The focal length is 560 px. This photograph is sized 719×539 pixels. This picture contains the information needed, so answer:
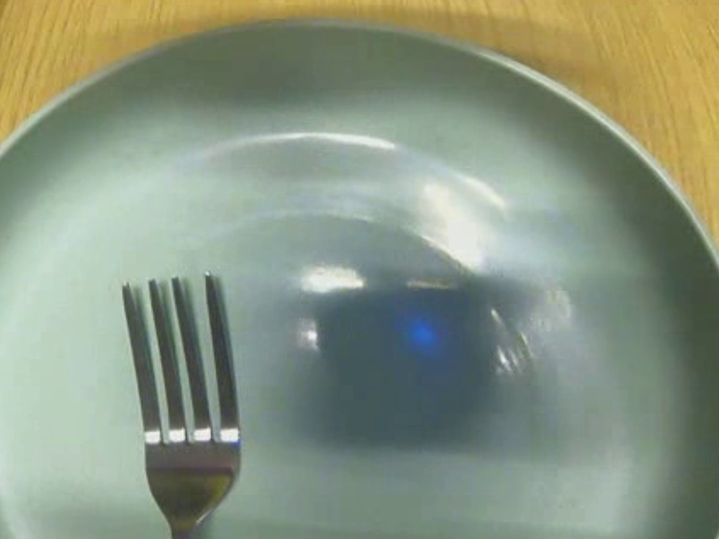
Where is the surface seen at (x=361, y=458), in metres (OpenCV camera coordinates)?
(0.002, 0.050, 0.125)

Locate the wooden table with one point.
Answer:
(704, 67)

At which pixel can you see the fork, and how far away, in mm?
(186, 415), 124 mm

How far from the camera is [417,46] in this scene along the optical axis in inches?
4.41

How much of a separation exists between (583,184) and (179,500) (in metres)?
0.127

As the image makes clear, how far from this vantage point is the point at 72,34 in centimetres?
15.7

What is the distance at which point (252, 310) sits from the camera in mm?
132

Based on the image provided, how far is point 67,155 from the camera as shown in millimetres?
124

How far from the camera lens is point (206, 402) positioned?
12.5 centimetres

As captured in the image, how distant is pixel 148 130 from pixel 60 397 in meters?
0.084

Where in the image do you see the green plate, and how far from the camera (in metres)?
(41, 271), 0.130 metres

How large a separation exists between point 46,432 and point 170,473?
0.039 m

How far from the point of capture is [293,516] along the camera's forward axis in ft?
0.400

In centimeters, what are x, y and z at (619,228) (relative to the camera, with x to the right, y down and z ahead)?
(6.0, -1.4, 11.9)

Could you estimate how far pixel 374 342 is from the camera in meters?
0.130

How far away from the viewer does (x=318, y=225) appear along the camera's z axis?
0.442 ft

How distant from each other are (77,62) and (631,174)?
15.9cm
